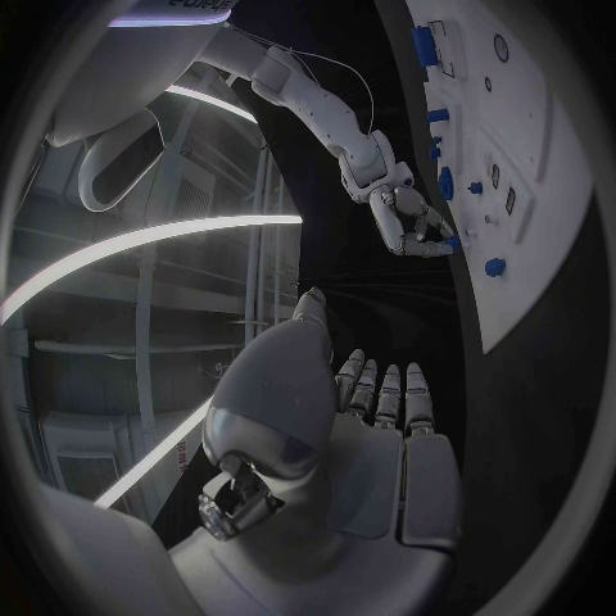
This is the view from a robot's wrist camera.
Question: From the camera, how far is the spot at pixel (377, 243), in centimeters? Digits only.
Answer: 120.5

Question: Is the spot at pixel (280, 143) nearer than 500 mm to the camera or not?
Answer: nope

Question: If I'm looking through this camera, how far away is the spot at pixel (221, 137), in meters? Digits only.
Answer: 1.974

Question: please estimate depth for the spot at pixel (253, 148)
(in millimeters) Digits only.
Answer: 2472

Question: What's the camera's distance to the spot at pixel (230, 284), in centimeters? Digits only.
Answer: 243.2

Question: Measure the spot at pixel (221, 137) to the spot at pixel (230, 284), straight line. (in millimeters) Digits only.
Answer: 1845

